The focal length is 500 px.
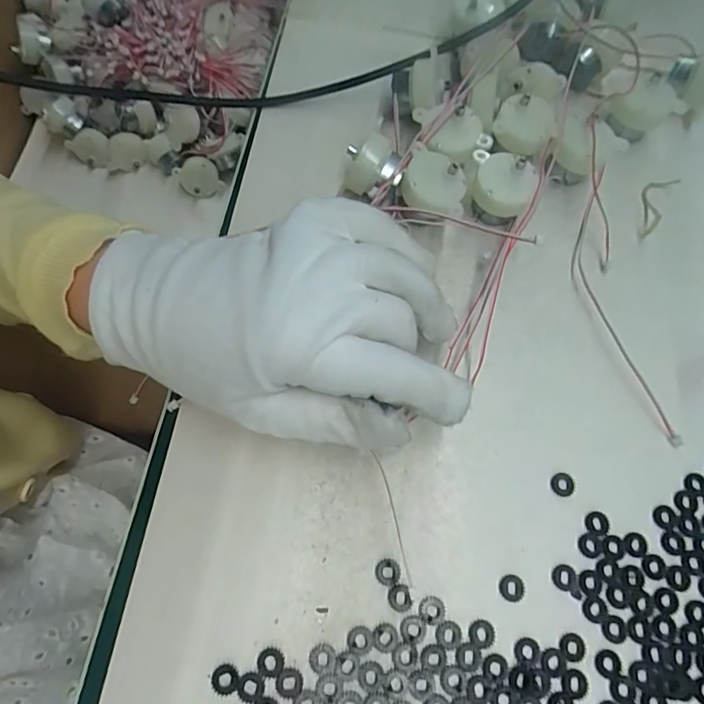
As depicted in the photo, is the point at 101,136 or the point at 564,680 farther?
the point at 101,136

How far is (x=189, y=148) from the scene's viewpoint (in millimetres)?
429

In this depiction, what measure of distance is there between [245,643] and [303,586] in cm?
3.0

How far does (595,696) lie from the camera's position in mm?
200

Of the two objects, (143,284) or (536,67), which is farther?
(536,67)

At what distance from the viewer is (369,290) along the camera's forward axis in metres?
0.203

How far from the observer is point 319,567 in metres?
0.211

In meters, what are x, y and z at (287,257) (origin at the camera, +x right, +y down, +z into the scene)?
(-0.025, -0.037, 0.197)

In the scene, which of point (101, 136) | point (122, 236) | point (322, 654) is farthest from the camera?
point (101, 136)

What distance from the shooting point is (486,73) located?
265 mm

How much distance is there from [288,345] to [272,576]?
0.099 m

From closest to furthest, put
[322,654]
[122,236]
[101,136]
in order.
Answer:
[322,654]
[122,236]
[101,136]

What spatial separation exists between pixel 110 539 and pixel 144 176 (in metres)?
0.313

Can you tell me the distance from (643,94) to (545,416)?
7.67 inches

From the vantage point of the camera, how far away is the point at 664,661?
8.08 inches

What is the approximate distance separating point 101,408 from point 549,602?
1.140ft

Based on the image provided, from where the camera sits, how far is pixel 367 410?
0.192 meters

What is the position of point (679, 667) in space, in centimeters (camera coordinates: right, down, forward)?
(13.4, 12.9, 20.5)

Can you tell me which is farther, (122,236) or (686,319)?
(686,319)

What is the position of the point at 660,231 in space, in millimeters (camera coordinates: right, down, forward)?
(174, -68, 282)

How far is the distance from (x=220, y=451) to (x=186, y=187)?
0.302 meters

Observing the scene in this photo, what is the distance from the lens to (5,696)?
0.741 ft

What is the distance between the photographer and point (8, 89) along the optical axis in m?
0.454
